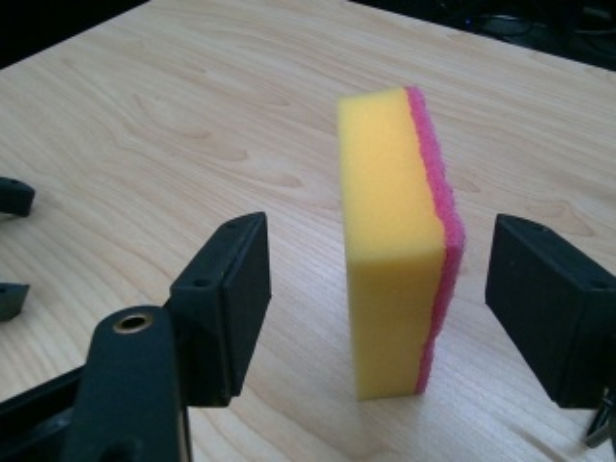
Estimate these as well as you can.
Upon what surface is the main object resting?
A light wood-grain tabletop

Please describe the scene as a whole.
A yellow sponge with a pink scouring layer stands on end on a light wood-grain tabletop. Black gripper parts are visible on both sides of it, with the jaws open around the sponge. The area beyond the table is dark.

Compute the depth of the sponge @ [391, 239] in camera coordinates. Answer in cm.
10.1 cm.

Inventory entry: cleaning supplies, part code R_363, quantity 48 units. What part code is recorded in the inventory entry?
R_363

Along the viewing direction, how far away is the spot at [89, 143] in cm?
33.4 cm.

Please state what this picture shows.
The picture shows a yellow and pink sponge standing upright between the black jaws of a gripper.

